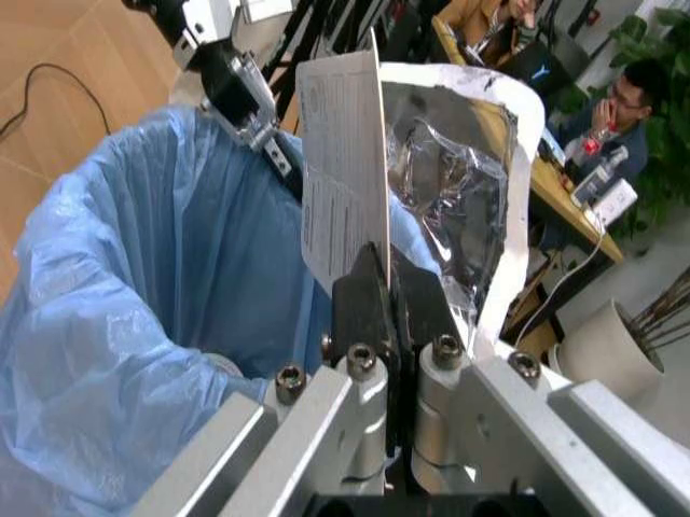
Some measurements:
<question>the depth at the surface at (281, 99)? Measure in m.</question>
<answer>Roughly 0.90 meters from the viewpoint.</answer>
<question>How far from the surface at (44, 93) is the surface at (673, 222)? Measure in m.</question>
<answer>I'd say 3.29 meters.</answer>
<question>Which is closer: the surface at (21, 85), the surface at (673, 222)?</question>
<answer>It's the surface at (21, 85).</answer>
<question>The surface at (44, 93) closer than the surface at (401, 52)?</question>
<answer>Yes</answer>
